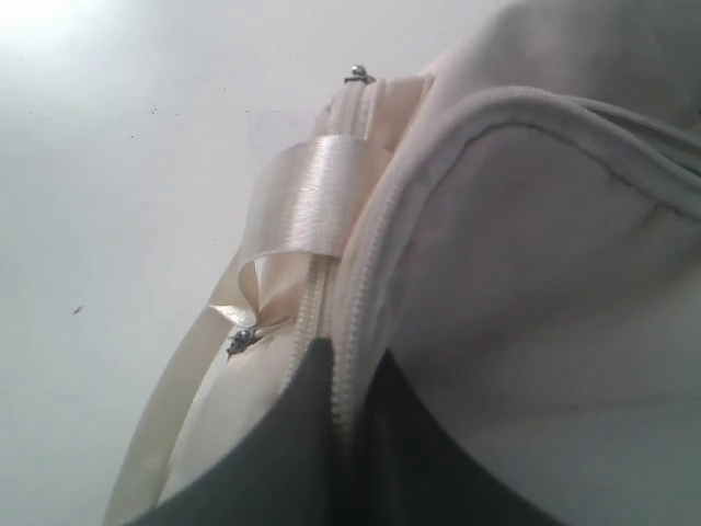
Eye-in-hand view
Prompt: What is the distance between the camera and the surface at (278, 446)? Answer in cm.
Response: around 7.6 cm

Prompt: Checking: how far is the surface at (410, 27) from my camera right now? Answer in cm.
Response: around 32.7 cm

Prompt: Between the surface at (117, 95) and the surface at (278, 446), how far is it? Answer in cm.
Response: around 26.8 cm

Prompt: Please estimate how far the surface at (43, 78) lies from the surface at (73, 494). Answer in cm.
Response: around 21.3 cm

Prompt: What is the depth value of the surface at (43, 78)? Answer in cm.
Response: around 29.6 cm

Prompt: Compute the depth of the surface at (73, 494) in camera coordinates. Answer in cm.
Response: around 21.5 cm

Prompt: In the actual world, the surface at (115, 264) is how far from the surface at (73, 367)? Answer in cm.
Response: around 4.8 cm

